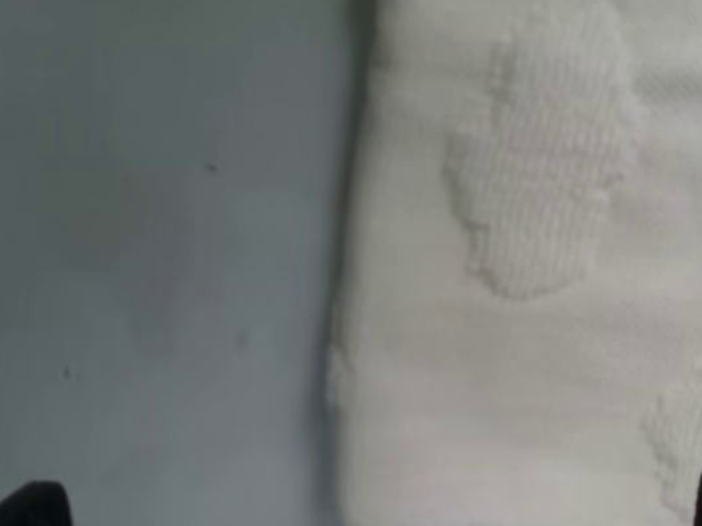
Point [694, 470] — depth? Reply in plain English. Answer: Depth: 0.159 meters.
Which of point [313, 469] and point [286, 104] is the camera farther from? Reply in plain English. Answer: Probably point [313, 469].
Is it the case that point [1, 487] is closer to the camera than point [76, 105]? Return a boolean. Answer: false
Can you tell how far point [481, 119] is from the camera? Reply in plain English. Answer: 0.139 meters, roughly.
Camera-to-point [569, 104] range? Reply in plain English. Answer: Close to 0.137 meters.
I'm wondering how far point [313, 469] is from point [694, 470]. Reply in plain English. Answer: They're about 0.078 meters apart.
